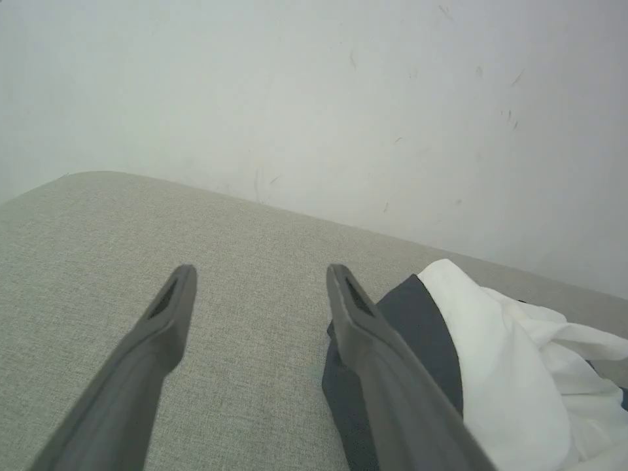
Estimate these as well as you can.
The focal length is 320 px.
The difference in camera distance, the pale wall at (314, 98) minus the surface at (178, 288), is 17.4 inches.
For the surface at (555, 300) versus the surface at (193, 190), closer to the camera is the surface at (555, 300).
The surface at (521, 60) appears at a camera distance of 19.9 inches.
